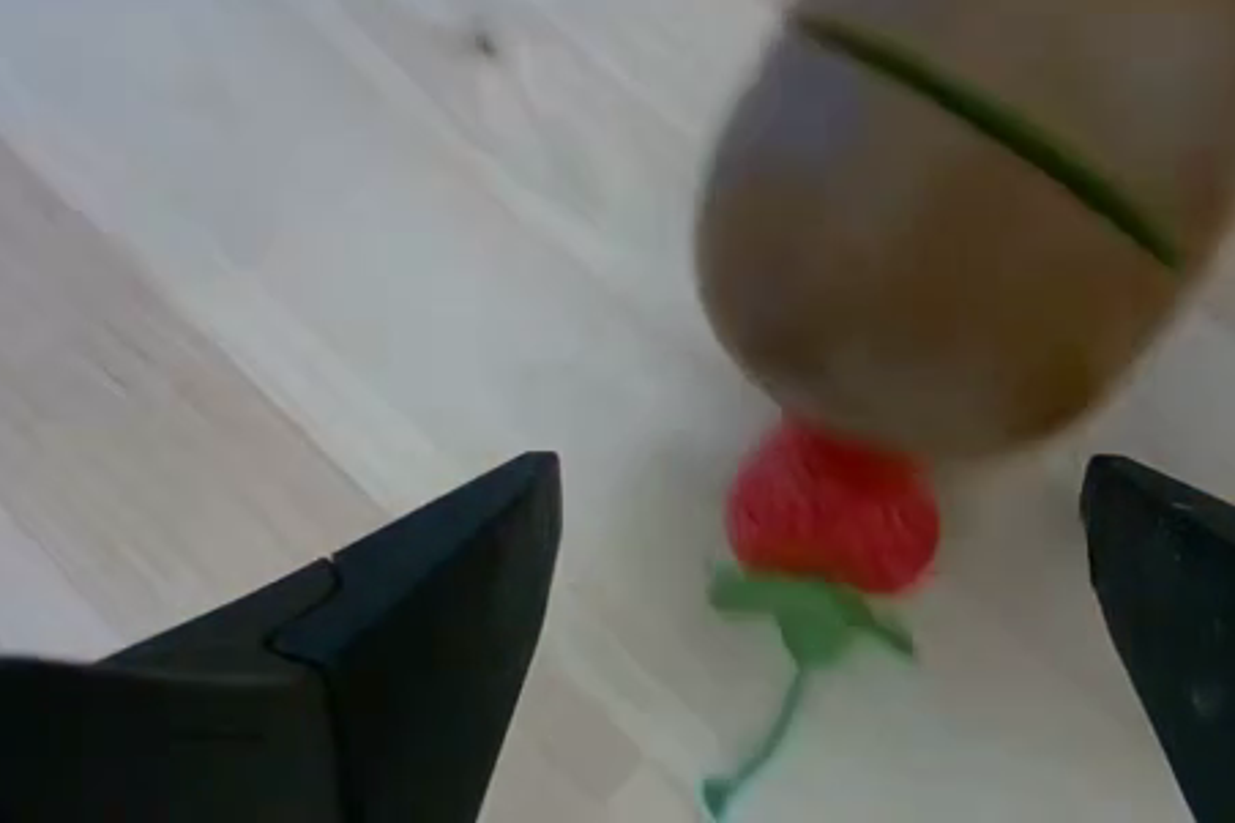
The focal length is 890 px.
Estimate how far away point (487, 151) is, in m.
0.134
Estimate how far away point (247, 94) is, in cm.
14.4
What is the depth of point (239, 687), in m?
0.050
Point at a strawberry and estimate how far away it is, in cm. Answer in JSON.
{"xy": [831, 512], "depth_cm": 10.8}
